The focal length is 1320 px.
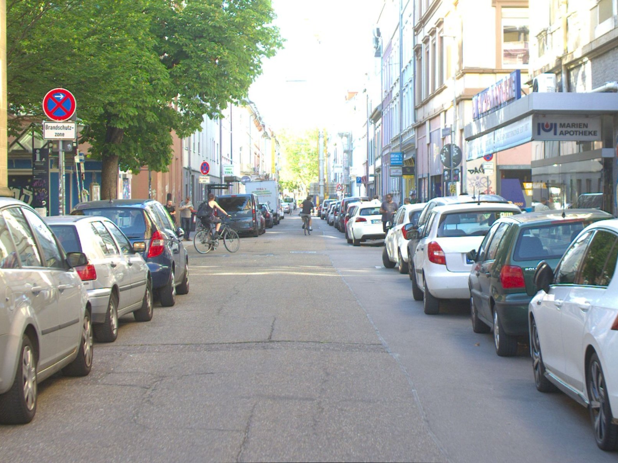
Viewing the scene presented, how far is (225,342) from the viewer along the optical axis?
14.2 m

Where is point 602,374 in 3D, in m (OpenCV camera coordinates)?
(1.90, 0.92, 8.57)

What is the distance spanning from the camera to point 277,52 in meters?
41.9

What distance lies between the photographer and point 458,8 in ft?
164

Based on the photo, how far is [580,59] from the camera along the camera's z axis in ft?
89.1

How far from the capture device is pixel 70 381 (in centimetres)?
1133

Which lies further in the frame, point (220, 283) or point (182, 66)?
point (182, 66)

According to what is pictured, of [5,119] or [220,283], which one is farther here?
[5,119]

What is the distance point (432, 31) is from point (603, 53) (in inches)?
1452

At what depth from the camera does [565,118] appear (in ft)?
78.8

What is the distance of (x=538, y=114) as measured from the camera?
24.7 metres

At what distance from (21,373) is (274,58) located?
34.4 metres

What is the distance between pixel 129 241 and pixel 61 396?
16.8ft

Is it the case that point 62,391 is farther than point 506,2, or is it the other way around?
point 506,2

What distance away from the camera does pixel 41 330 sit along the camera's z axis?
9.39 m

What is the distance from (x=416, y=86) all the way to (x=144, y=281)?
5720 cm

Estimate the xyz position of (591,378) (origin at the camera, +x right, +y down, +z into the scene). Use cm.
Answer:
(188, 97, 878)

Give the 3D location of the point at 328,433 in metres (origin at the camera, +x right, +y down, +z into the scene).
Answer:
(0.13, 1.31, 8.63)

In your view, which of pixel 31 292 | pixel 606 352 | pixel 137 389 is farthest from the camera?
pixel 137 389

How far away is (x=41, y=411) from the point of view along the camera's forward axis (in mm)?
9034

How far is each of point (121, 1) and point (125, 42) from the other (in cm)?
329

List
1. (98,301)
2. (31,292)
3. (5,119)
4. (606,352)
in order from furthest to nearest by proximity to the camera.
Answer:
(5,119) → (98,301) → (31,292) → (606,352)

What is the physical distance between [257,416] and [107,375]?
2.78 metres
